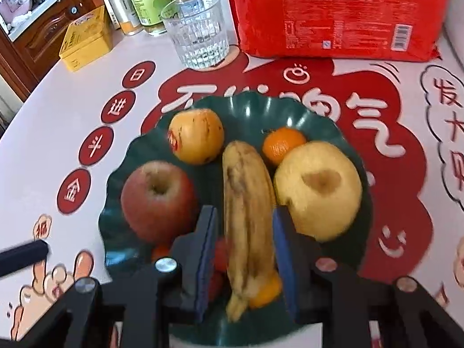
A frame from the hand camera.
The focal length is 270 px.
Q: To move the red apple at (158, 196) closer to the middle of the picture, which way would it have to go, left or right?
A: right
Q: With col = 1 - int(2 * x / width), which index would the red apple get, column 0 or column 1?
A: column 1
